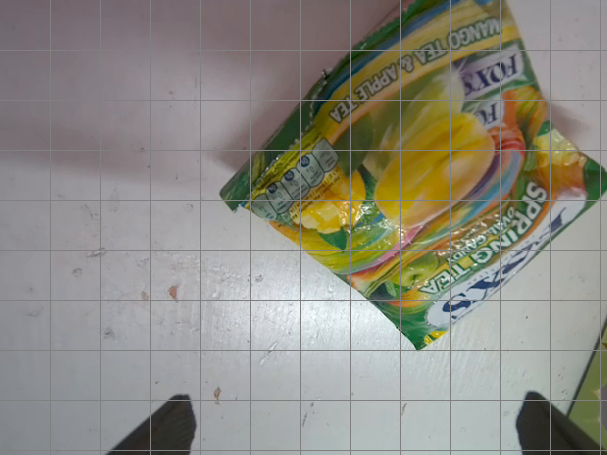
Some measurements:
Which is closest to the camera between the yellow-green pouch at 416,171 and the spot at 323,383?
the yellow-green pouch at 416,171
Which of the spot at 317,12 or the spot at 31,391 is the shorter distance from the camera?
the spot at 317,12
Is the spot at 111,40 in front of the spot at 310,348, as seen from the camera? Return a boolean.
true
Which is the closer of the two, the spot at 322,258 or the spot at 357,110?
the spot at 357,110
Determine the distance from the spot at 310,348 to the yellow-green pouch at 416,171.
0.115m
